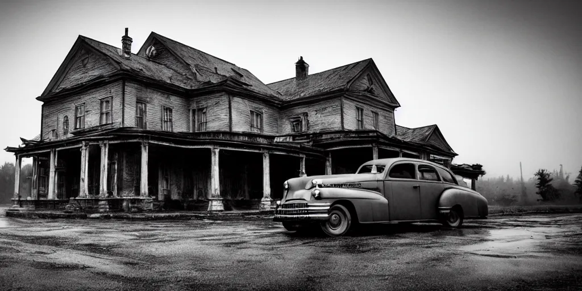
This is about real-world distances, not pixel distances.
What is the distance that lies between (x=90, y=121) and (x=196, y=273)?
21.9 m

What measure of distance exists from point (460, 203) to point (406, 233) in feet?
6.53

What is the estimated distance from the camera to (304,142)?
2592cm

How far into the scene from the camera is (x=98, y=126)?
910 inches

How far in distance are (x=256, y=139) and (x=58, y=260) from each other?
1998cm

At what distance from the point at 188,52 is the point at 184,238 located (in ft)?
77.0

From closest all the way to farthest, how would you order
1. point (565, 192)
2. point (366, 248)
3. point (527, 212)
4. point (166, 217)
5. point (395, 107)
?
point (366, 248)
point (166, 217)
point (527, 212)
point (395, 107)
point (565, 192)

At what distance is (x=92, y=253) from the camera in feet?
20.2

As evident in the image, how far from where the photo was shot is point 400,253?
19.7ft

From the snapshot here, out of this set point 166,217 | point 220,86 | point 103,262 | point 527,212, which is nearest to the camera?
point 103,262

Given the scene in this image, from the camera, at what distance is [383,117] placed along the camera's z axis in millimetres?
32500

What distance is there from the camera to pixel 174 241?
7742 mm

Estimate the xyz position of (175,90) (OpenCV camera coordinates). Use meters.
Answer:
(-6.70, -3.18, 25.59)

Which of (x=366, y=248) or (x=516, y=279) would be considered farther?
(x=366, y=248)

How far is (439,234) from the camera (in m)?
8.82

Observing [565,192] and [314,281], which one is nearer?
[314,281]

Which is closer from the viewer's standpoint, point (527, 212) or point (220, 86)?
point (527, 212)

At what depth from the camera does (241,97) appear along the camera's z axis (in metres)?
26.8

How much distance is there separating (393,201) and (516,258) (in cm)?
357

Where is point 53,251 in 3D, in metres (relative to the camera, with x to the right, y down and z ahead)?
(-3.42, 1.52, 6.35)

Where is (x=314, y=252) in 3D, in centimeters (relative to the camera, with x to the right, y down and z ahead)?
(32, 151, 621)

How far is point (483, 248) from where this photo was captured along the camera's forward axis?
6.62m

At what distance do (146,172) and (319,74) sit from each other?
57.6ft
